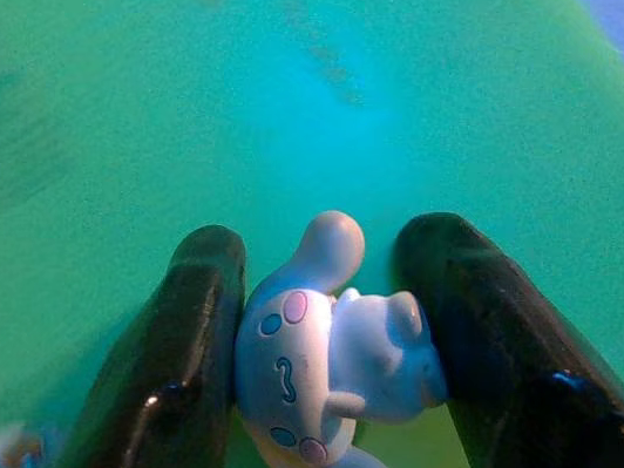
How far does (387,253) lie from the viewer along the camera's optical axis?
0.11 meters

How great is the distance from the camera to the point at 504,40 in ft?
0.38

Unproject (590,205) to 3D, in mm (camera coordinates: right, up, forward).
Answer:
(61, 6, 107)

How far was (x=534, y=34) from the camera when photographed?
0.12 m

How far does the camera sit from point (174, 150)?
0.376 ft

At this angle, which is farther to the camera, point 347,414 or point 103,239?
point 103,239

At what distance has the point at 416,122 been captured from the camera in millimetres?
113

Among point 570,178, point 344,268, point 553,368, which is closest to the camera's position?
point 553,368

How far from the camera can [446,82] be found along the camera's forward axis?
0.11 metres

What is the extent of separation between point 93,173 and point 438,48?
0.09 meters

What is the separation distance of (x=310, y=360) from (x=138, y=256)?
55 mm

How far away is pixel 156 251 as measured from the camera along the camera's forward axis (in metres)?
0.11

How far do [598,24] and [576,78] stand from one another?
15 millimetres

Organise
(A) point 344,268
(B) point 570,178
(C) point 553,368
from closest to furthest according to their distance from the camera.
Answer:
(C) point 553,368
(A) point 344,268
(B) point 570,178

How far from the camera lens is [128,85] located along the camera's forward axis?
0.12m

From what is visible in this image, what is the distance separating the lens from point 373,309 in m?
0.08

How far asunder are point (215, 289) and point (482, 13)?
0.10 m

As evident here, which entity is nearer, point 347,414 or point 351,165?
point 347,414

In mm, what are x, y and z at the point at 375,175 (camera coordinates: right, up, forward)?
(15, 14, 112)

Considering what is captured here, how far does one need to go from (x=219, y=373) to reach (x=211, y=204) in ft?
0.17

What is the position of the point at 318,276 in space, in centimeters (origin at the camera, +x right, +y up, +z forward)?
(0.1, -0.8, 8.7)

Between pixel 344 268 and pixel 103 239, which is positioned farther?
pixel 103 239

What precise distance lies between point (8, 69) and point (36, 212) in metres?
0.04
